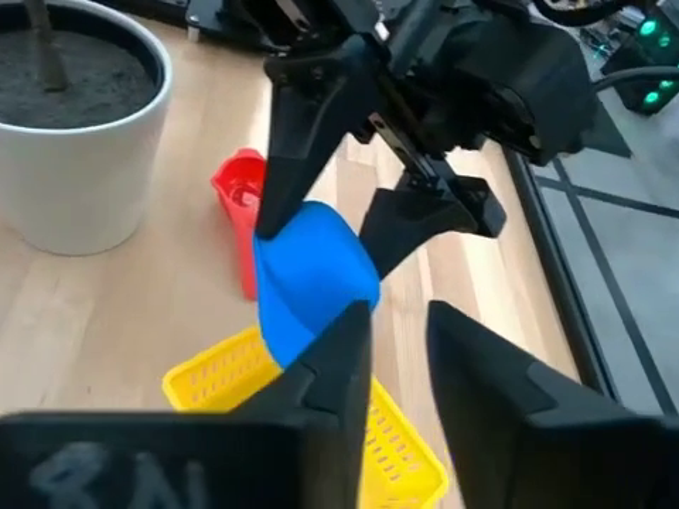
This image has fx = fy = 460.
(1) i need the depth for the blue cup seen at (x=311, y=283)
Solution: Around 7.3 in.
(2) Compute the depth of the spot at (x=541, y=91) in camera coordinates.
Solution: Around 6.9 in.
(3) What's the range from the camera to the spot at (x=661, y=255)?
Solution: Around 86.1 in.
(4) Tell me the distance between the camera and the spot at (x=607, y=167).
Solution: Around 99.2 in.
(5) Please compute the straight-line distance between the blue cup seen at (x=311, y=283) and the spot at (x=607, y=167).
Solution: Around 111.4 in.
(6) Is the camera more than 1.6 in away from the spot at (x=444, y=364)? (yes/no)
Solution: Yes.
(7) Need depth of the spot at (x=38, y=198) from the camera.
Solution: Around 11.2 in.
